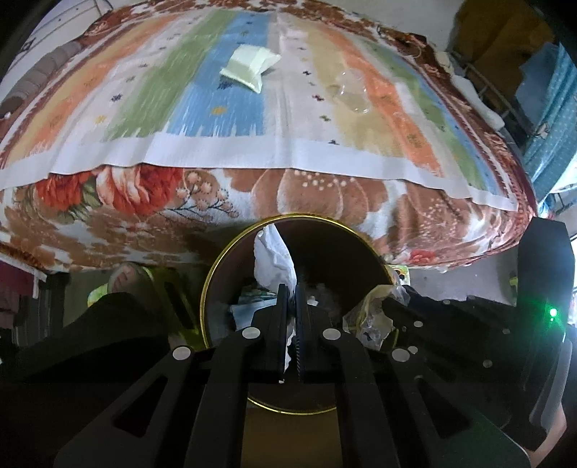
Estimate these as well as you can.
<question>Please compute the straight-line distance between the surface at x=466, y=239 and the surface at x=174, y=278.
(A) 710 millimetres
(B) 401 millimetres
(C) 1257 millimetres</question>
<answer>(A) 710 millimetres</answer>
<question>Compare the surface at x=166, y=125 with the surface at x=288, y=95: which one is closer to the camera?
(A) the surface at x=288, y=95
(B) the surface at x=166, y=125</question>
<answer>(B) the surface at x=166, y=125</answer>
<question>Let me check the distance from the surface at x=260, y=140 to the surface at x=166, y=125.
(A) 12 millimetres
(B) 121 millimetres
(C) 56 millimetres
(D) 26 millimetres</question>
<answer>(B) 121 millimetres</answer>
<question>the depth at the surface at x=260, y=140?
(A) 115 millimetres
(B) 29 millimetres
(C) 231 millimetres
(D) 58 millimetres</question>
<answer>(C) 231 millimetres</answer>
